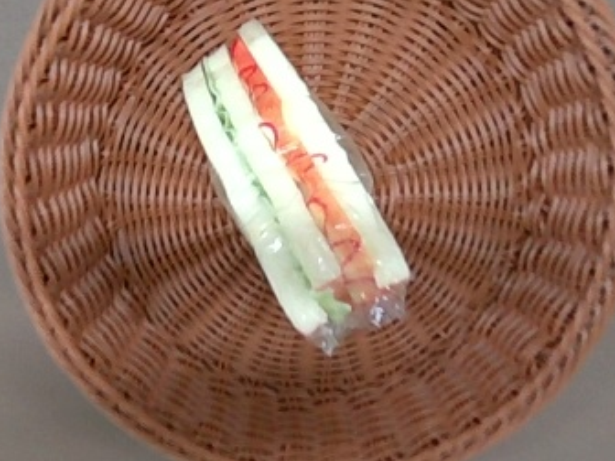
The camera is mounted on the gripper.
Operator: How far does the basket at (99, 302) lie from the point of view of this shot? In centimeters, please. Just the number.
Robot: 36
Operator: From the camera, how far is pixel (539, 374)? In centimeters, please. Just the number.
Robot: 34
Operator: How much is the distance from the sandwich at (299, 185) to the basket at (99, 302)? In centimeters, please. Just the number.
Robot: 14
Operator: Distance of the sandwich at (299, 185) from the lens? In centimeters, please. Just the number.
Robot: 28
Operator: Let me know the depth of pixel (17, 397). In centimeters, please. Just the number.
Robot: 40
